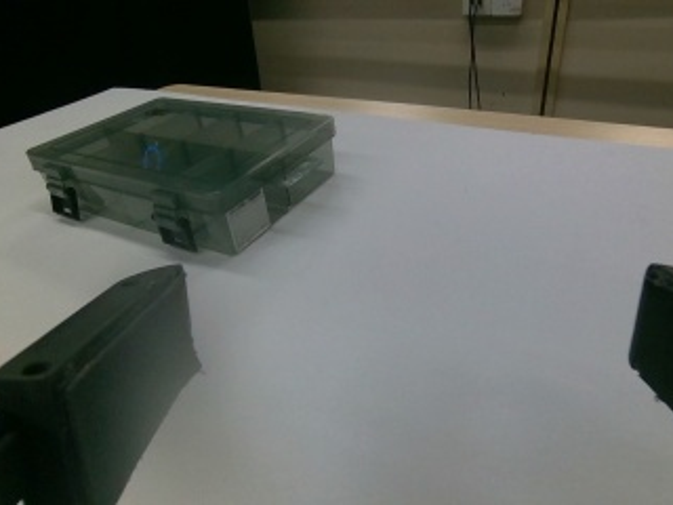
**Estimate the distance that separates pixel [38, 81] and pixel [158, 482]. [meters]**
About 0.988 meters

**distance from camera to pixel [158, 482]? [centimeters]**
About 17.6 centimeters

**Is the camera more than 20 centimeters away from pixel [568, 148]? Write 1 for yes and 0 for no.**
1

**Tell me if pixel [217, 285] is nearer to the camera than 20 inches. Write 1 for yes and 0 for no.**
1

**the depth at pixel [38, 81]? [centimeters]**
About 91.5 centimeters

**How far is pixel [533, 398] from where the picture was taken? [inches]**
About 7.2 inches

